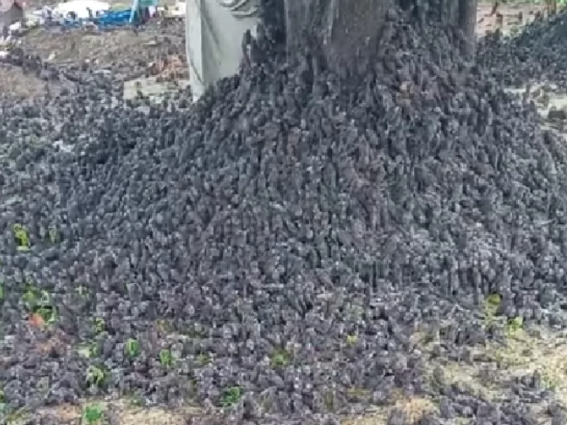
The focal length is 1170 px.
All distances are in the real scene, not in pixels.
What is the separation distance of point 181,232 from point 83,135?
268cm

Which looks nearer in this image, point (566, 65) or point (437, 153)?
point (437, 153)

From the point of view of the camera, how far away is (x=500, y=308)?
5771mm

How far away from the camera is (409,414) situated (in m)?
4.84

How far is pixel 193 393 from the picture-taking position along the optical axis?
4.97 meters

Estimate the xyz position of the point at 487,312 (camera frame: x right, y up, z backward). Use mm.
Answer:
(1008, -495, -5779)

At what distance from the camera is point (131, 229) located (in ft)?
20.6

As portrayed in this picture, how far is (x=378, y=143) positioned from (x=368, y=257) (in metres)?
0.75

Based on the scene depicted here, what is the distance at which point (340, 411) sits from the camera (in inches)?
191

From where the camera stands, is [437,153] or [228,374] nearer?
[228,374]

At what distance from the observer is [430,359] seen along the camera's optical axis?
5.30 meters

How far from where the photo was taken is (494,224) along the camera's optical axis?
20.8 feet

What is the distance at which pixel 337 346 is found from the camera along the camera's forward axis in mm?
5300

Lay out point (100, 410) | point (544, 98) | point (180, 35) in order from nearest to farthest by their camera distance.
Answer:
point (100, 410) → point (544, 98) → point (180, 35)

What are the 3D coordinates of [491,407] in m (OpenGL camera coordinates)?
(0.85, -0.80, -4.82)

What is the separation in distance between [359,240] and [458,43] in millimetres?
1718

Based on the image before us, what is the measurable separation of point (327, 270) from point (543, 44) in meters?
5.93

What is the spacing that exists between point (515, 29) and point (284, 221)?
22.8 feet

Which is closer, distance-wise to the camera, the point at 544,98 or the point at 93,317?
the point at 93,317

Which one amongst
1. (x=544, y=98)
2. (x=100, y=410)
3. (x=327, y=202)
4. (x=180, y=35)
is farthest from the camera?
(x=180, y=35)

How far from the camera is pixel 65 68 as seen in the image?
1100cm

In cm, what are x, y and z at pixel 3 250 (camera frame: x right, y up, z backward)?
(-154, -21, -646)

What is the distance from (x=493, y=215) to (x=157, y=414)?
2.39m
